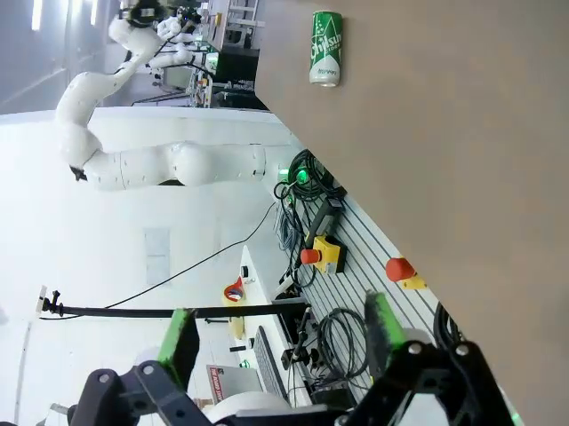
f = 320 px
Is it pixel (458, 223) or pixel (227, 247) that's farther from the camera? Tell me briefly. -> Pixel (227, 247).
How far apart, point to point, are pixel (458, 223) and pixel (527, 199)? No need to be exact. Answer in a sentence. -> It's about 12 cm.
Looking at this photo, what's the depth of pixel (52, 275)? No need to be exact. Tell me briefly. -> Somewhere near 131 cm.
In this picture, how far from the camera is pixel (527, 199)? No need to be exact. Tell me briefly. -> 25 cm from the camera.
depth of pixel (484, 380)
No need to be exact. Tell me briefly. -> 7 cm from the camera.
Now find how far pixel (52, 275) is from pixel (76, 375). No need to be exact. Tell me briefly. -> Best guess: 58 cm.
